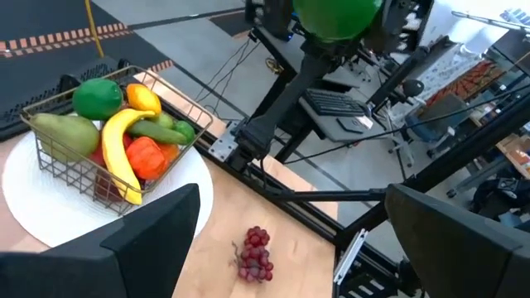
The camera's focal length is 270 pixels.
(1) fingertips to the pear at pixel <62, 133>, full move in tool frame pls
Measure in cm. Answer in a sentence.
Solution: It's 32.7 centimeters left, 5.8 centimeters down and 29.7 centimeters forward in the gripper's frame.
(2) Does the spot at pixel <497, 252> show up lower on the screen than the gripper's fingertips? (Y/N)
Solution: Y.
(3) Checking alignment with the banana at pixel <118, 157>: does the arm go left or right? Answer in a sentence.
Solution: From the hand's current position, the banana at pixel <118, 157> is to the left.
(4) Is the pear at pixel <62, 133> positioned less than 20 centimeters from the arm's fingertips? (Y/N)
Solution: N.
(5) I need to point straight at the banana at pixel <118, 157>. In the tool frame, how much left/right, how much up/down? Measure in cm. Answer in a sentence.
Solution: It's 25.8 centimeters left and 10.5 centimeters down in the gripper's frame.
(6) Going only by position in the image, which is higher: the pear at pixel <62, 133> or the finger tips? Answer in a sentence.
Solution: The pear at pixel <62, 133> is higher in the image.
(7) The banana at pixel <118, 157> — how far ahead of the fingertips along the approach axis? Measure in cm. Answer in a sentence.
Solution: The banana at pixel <118, 157> lies ahead of the gripper tips, along the gripper axis, by 31.6 centimeters.
